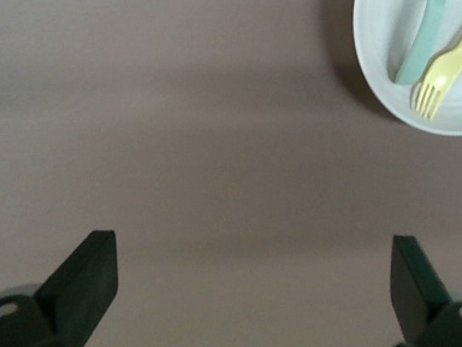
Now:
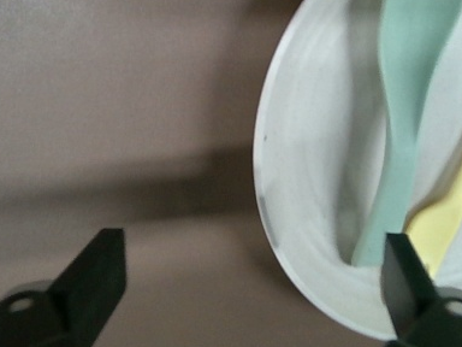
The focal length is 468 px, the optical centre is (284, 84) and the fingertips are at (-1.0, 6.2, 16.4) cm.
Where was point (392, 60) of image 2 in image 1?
out of view
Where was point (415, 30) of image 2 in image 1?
out of view
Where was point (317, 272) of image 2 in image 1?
[377, 82]
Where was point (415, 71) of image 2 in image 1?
out of view
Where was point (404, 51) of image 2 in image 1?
out of view
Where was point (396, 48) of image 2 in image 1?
out of view
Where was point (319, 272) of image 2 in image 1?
[378, 82]
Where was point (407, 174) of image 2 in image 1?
[436, 27]
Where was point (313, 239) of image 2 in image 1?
[375, 62]
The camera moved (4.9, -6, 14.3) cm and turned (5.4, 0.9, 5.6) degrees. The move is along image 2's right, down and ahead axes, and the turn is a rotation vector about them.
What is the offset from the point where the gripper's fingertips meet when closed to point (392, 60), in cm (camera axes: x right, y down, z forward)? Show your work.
Match in image 1: out of view, so can't triangulate
Depth: about 19.0 cm
Right of the camera = (x - centre x) * depth / focal length = (392 - 284) * 19.0 / 468 = 4.4 cm
Down from the camera = (y - centre y) * depth / focal length = (60 - 84) * 19.0 / 468 = -1.0 cm
Offset = (right, down, depth) - fingertips = (4.4, -1.0, 19.0) - (-1.0, 6.2, 16.4) = (5.4, -7.2, 2.6) cm
Would the fingertips close on that exact spot? no
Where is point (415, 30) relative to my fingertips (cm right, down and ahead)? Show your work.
Match in image 1: out of view, so can't triangulate
Depth: about 18.9 cm
Right of the camera = (x - centre x) * depth / focal length = (415 - 284) * 18.9 / 468 = 5.3 cm
Down from the camera = (y - centre y) * depth / focal length = (30 - 84) * 18.9 / 468 = -2.2 cm
Offset = (right, down, depth) - fingertips = (5.3, -2.2, 18.9) - (-1.0, 6.2, 16.4) = (6.3, -8.4, 2.5) cm
Would the fingertips close on that exact spot? no
